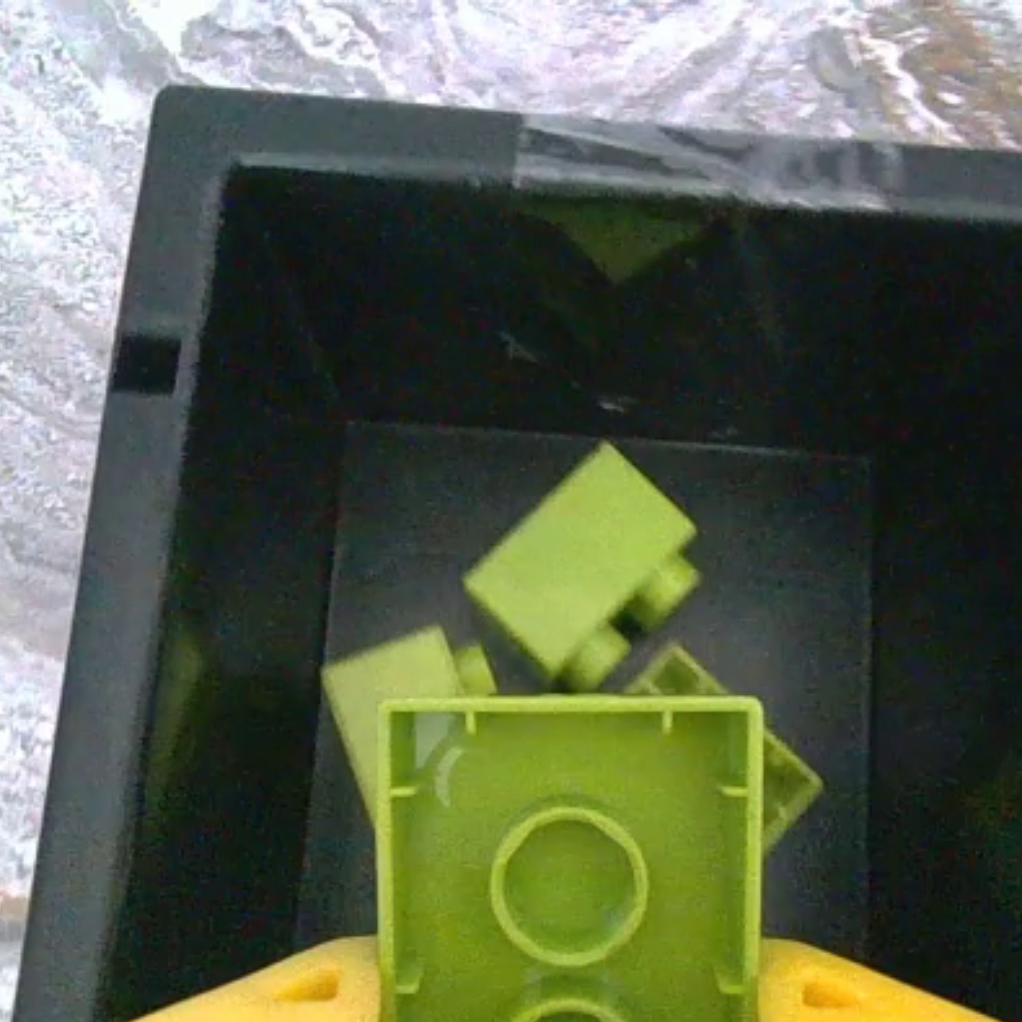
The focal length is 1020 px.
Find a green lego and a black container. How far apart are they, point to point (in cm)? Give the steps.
Green lego: pixel (567, 839), depth ≈ 8.6 cm
Black container: pixel (893, 363), depth ≈ 14.9 cm
Offset in the image plane ≈ 7.5 cm
Depth offset = 14.9 − 8.6 = 6.3 cm
Total distance = √(offset in the image plane² + depth offset²) = √(7.5² + 6.3²) = 9.8 cm
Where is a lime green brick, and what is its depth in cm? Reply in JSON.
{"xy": [671, 674], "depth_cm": 16.1}
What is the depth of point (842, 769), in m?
0.179
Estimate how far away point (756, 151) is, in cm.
11.6
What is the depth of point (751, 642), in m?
0.183
